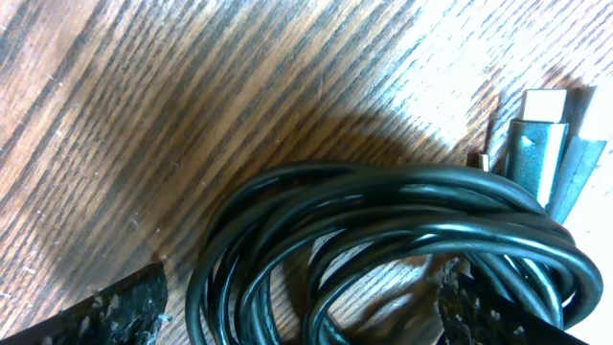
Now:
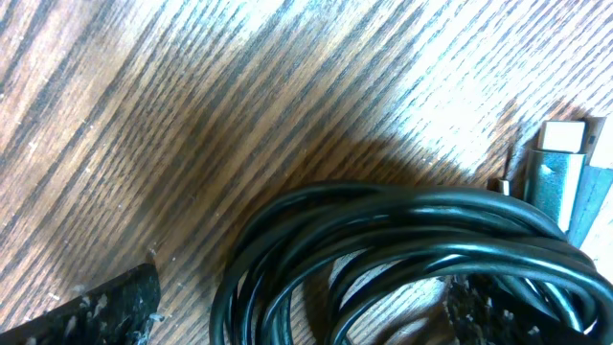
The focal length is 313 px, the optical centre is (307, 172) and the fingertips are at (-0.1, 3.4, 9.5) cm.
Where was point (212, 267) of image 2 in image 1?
[196, 242]
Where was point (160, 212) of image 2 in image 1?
[141, 180]
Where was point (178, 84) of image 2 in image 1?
[157, 37]
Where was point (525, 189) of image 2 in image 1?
[505, 162]
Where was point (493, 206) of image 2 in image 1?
[469, 182]
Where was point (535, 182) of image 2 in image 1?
[516, 155]
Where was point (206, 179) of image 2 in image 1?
[190, 145]
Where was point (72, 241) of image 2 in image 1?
[45, 212]
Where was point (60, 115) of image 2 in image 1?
[23, 69]
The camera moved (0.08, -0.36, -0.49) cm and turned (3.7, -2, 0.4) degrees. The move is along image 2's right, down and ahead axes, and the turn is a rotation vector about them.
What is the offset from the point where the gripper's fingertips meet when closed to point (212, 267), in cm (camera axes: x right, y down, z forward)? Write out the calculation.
In image 1: (196, 242)
Lens distortion: small
With the camera's turn undone = (196, 242) rotated by (-3.7, 2, -0.4) degrees = (207, 263)
Disparity in x = 207 - 212 = -5 px, too small to triangulate
Estimated depth ≈ 9.6 cm
Right of the camera = (x - centre x) × depth / focal length = (212 - 307) × 9.6 / 313 = -2.9 cm
Down from the camera = (y - centre y) × depth / focal length = (267 - 172) × 9.6 / 313 = 2.9 cm
From the fingertips = (right, down, depth) - fingertips = (-2.9, 2.9, 9.6) - (-0.1, 3.4, 9.5) = (-2.8, -0.5, 0.1) cm
Between the fingers? maybe
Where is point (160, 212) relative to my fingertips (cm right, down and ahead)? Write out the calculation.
In image 1: (141, 180)
Lens distortion: small
With the camera's turn undone = (141, 180) rotated by (-3.7, 2, -0.4) degrees = (154, 201)
Disparity in y = 201 - 212 = -11 px
Pixels from centre = 201 - 172 = 29 px
Depth = (focal length × move down - pixels from centre × move ahead) / disparity = (313 × (-0.36) - 29 × (-0.49)) / (-11) = (-112.68 - (-14.21)) / (-11) = -98.47 / (-11) = 9.0 cm
Right of the camera = (x - centre x) × depth / focal length = (160 - 307) × 9.0 / 313 = -4.2 cm
Down from the camera = (y - centre y) × depth / focal length = (212 - 172) × 9.0 / 313 = 1.2 cm
From the fingertips = (right, down, depth) - fingertips = (-4.2, 1.2, 9.0) - (-0.1, 3.4, 9.5) = (-4.1, -2.2, -0.5) cm
Between the fingers? no
